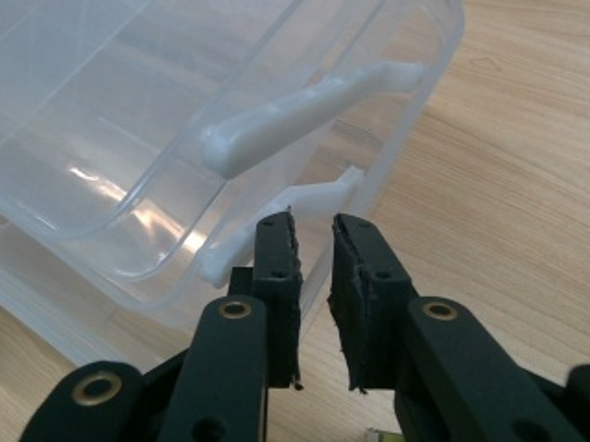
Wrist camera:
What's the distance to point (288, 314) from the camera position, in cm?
7.8 cm from the camera.
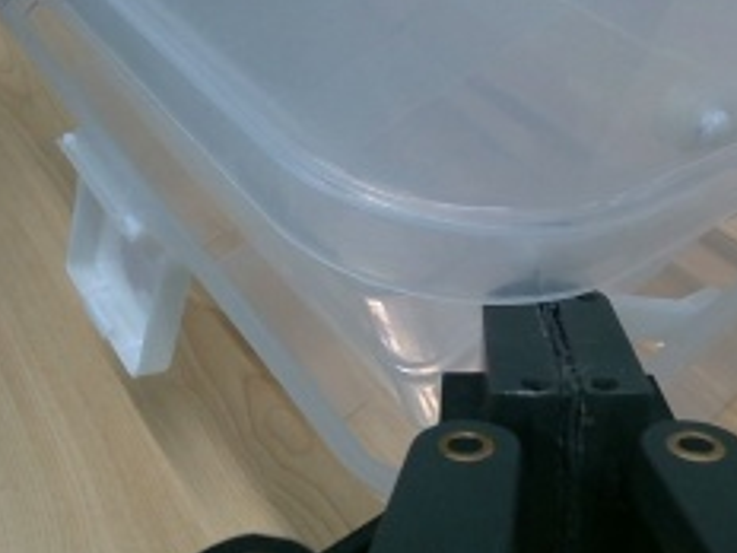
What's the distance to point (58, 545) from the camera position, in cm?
26.4 cm from the camera.
